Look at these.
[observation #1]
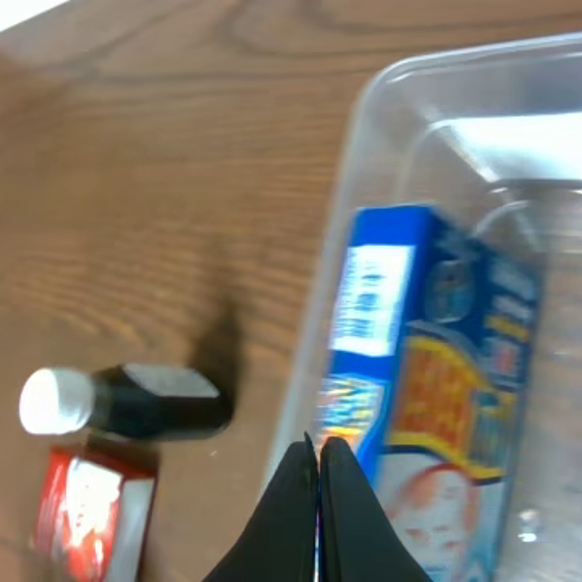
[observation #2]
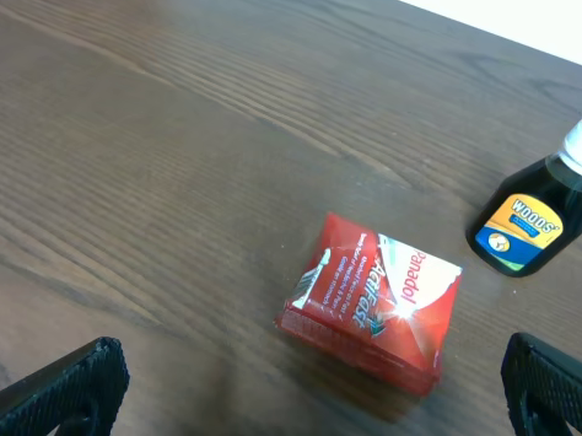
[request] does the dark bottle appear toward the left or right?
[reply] right
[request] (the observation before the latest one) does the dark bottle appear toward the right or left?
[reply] left
